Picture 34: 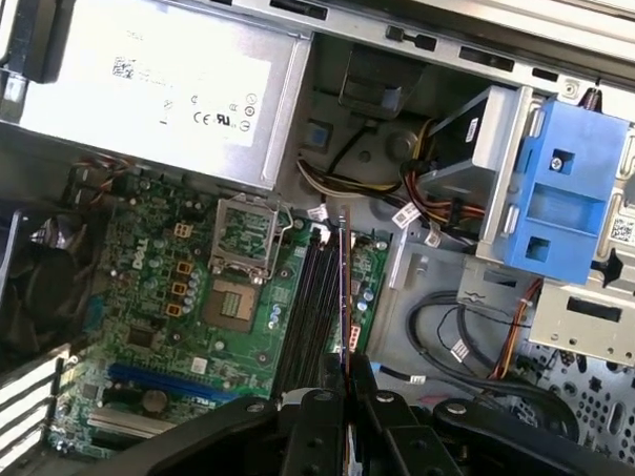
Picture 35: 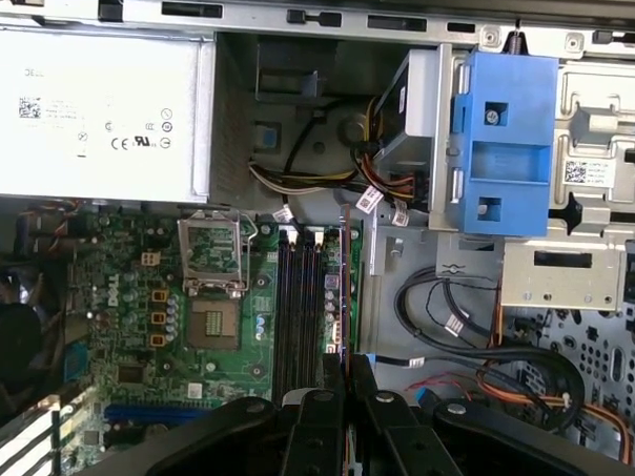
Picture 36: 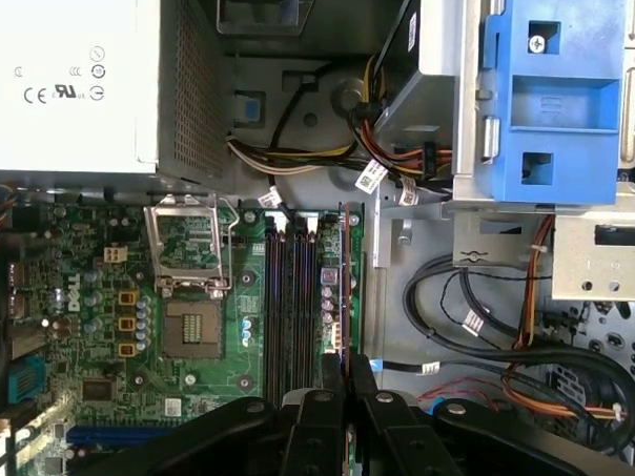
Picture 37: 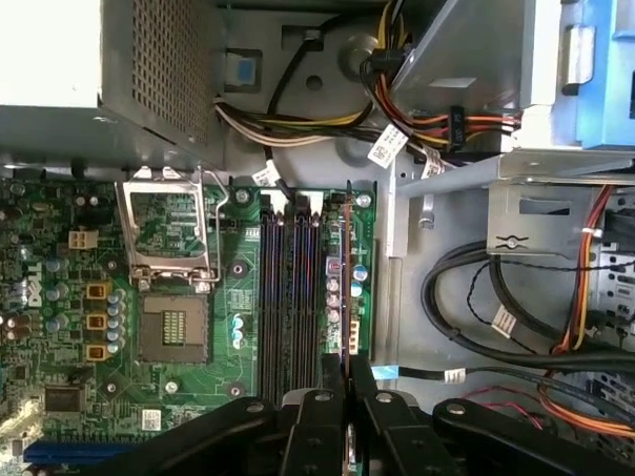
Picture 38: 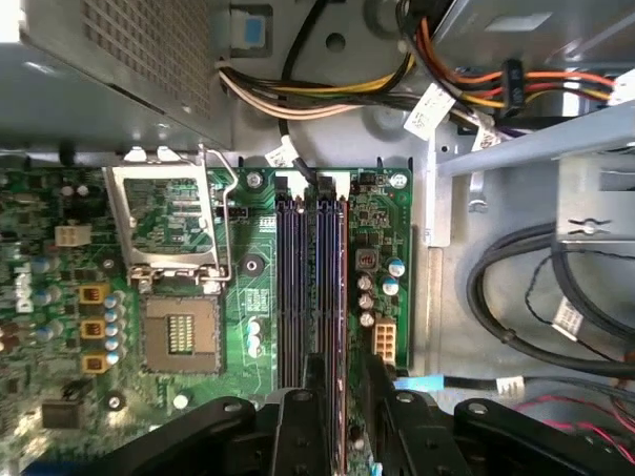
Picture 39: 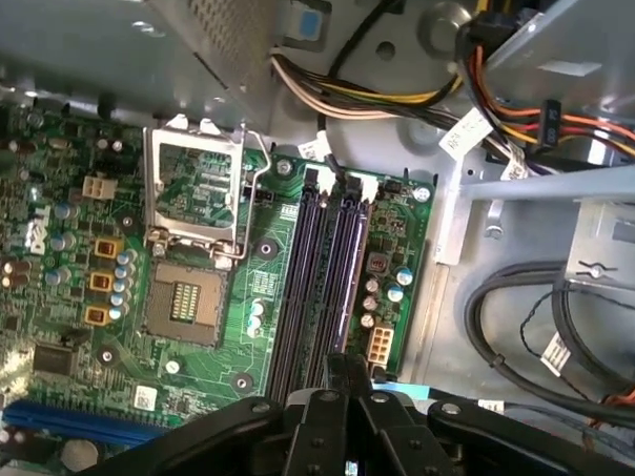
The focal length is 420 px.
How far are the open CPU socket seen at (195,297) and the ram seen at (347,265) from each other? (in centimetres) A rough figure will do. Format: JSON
{"result_cm": 8}

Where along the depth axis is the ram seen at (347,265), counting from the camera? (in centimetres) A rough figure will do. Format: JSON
{"result_cm": 21}

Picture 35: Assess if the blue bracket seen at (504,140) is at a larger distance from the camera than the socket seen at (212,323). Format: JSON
{"result": false}

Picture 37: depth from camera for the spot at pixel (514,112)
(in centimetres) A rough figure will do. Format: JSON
{"result_cm": 24}

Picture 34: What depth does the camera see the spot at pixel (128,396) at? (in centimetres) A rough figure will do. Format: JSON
{"result_cm": 35}

